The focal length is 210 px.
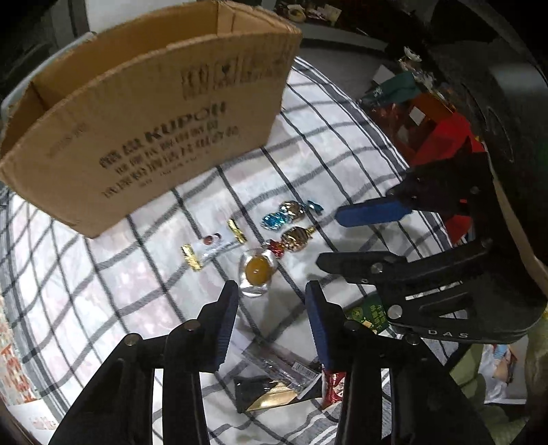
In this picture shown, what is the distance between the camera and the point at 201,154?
18.0 centimetres

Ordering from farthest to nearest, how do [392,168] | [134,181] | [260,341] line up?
[392,168], [260,341], [134,181]

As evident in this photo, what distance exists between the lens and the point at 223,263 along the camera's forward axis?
19.3 cm

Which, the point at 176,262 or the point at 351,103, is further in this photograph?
the point at 351,103

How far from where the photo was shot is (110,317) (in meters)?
0.152

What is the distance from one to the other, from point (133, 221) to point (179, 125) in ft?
0.379

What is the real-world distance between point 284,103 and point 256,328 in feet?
0.976

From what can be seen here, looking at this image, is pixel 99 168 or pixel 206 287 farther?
pixel 206 287

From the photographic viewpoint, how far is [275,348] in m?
0.177

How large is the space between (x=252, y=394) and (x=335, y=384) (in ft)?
0.265

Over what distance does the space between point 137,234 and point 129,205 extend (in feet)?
0.103

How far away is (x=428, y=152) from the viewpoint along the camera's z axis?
429mm

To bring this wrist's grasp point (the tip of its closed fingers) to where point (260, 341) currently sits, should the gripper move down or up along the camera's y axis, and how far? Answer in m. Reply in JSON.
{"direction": "down", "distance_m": 0.061}

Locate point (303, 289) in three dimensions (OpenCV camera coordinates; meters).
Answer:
(0.032, 0.056, 0.201)

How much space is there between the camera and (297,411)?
0.527ft

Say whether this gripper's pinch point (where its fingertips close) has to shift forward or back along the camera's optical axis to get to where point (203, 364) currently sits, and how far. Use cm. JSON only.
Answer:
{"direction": "back", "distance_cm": 6.5}

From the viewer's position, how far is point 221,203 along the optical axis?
210 millimetres

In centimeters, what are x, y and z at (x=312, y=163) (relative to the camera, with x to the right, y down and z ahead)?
(5.1, -8.5, 24.7)

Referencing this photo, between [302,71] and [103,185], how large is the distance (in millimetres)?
388

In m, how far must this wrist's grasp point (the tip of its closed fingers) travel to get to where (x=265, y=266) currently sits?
0.058

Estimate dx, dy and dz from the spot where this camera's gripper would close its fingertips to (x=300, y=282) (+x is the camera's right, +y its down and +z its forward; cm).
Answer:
(2.8, 1.4, 7.2)

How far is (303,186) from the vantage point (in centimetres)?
23.5

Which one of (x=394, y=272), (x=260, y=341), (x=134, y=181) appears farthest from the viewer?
(x=260, y=341)

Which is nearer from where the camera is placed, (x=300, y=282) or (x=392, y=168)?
(x=300, y=282)

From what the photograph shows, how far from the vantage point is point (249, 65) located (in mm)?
110

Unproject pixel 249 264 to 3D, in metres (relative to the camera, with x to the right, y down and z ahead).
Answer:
(-0.020, 0.028, 0.188)

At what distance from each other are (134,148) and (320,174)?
202 millimetres
